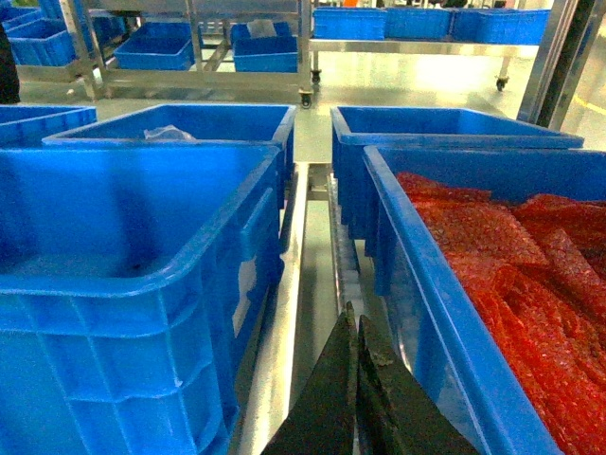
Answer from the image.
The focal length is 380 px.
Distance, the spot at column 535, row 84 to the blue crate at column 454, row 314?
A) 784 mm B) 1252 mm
A)
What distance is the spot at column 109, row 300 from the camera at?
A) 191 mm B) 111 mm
A)
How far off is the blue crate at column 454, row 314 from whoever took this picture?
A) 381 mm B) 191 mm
B)
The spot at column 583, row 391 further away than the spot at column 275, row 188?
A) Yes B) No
B)
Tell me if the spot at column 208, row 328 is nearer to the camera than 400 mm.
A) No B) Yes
B)
